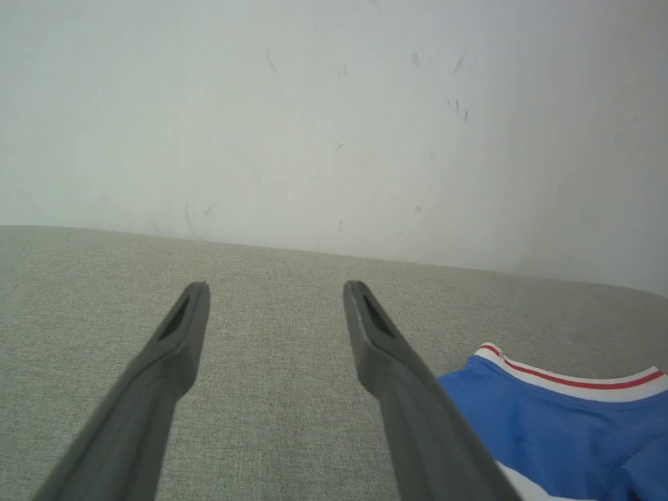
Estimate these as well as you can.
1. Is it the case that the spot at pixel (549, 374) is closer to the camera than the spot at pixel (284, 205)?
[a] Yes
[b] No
a
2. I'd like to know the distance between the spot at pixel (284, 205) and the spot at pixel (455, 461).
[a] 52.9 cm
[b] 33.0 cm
a
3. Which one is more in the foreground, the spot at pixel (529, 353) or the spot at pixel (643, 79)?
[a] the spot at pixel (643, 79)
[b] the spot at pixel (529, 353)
b
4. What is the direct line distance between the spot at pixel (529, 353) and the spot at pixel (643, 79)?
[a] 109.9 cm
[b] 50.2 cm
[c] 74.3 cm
b
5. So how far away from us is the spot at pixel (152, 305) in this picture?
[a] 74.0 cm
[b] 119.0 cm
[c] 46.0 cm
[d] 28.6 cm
d
